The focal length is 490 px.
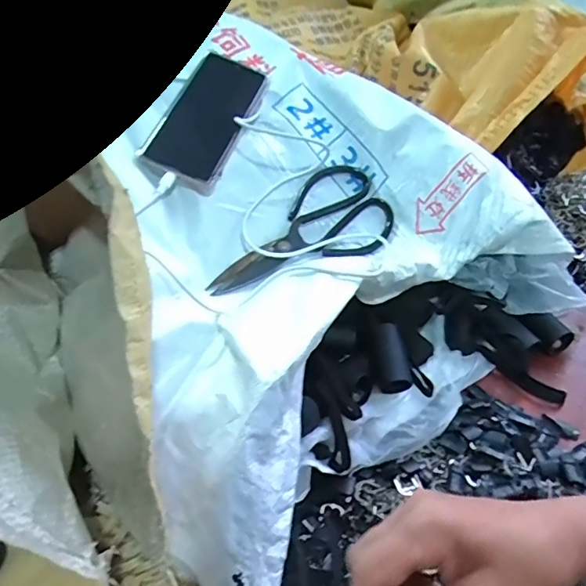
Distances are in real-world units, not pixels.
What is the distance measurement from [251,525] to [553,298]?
0.364 metres

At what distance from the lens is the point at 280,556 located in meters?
0.318

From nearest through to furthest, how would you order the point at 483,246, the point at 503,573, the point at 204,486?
the point at 503,573 < the point at 204,486 < the point at 483,246

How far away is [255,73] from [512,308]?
1.208 feet

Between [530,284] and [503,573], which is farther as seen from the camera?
[530,284]

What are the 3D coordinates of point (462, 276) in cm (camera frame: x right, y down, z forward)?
(17.1, -1.7, 49.8)

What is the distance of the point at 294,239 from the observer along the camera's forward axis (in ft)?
1.631

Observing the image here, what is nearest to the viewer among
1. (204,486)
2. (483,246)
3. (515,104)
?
(204,486)

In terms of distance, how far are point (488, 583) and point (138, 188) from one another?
401mm

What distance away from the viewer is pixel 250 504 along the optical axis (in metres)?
0.312

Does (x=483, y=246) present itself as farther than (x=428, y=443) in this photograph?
Yes

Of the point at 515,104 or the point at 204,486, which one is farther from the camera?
the point at 515,104

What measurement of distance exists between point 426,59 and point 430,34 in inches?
2.46

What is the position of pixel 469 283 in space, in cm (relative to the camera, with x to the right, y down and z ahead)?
(17.8, -1.0, 49.8)

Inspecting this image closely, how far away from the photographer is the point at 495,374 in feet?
1.633

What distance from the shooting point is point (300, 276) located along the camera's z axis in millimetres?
407

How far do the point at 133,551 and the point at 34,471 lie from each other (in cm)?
11.2

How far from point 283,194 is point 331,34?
429 mm

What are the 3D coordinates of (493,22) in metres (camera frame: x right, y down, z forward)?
(0.245, -0.332, 0.606)

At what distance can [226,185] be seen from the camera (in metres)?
0.489

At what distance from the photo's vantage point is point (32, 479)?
0.279m

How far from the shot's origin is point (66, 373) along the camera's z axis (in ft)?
1.267

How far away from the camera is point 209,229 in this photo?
483mm
